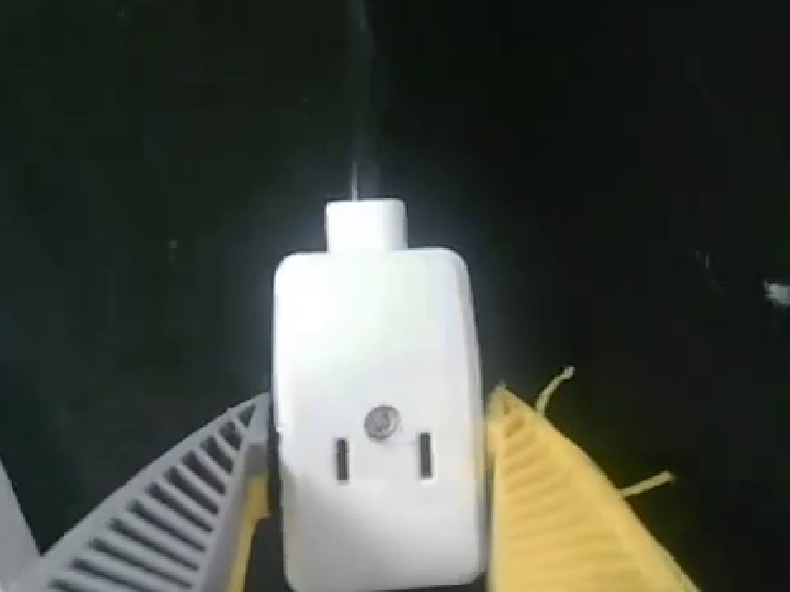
Query: What width must the gripper clear to close on the white outlet socket located at (379, 323)?
Result: 3.2 cm.
Query: real length of the white outlet socket located at (379, 323)?
Result: 6.1 cm.
